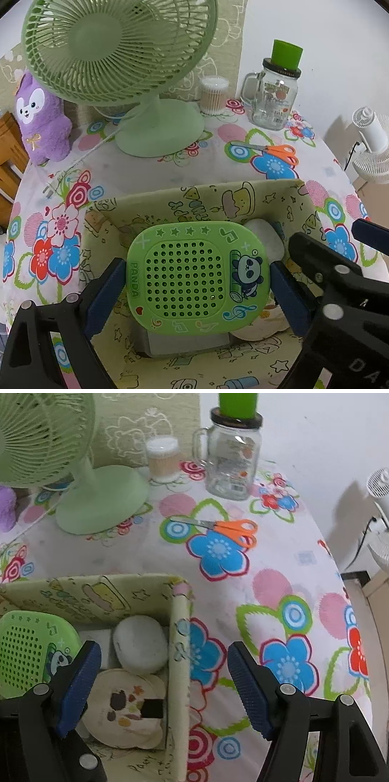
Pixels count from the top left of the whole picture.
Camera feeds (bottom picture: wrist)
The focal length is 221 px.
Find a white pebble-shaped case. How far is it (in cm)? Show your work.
Location: (141, 644)
Opposite edges: (135, 615), (146, 675)
Apparent span = √((146 - 135)² + (675 - 615)²) = 61 px
True span ≈ 5.4 cm
Depth = focal length · true span / apparent span = 221 · 5.4 / 61 = 19.6 cm
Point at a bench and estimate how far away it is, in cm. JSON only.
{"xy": [273, 565], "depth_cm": 26.3}
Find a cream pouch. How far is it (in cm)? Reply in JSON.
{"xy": [126, 715], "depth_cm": 16.5}
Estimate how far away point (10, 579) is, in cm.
30.8
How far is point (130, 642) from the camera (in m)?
0.18
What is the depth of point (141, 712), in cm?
16.7
